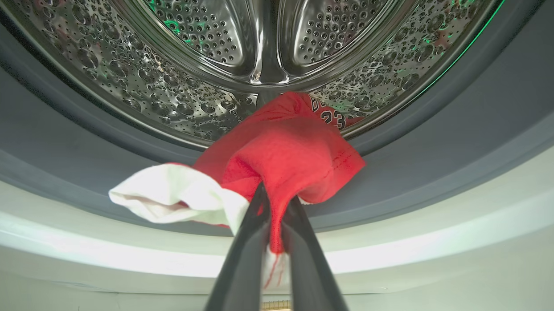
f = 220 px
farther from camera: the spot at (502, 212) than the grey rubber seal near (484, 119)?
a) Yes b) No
a) Yes
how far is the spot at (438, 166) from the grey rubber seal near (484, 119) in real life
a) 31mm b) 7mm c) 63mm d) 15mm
a) 31mm
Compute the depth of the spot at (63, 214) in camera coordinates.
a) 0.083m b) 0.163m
b) 0.163m
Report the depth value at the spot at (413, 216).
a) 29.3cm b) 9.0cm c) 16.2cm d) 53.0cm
c) 16.2cm
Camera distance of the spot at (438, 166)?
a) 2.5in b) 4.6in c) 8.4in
b) 4.6in
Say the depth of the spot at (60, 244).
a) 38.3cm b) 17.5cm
b) 17.5cm
